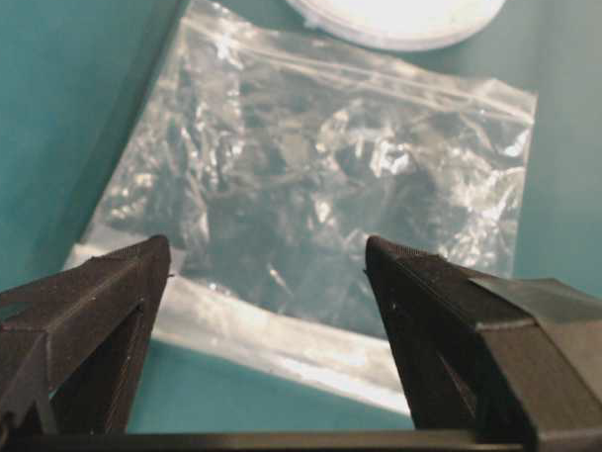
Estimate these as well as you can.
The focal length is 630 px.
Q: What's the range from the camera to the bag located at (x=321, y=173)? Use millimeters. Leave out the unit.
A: 380
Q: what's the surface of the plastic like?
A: wrinkled and shiny
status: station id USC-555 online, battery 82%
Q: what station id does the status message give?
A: the station id is USC-555.
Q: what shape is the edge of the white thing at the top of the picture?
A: rounded, like a curve
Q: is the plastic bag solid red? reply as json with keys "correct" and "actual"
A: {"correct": false, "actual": "the plastic bag is clear and see-through"}
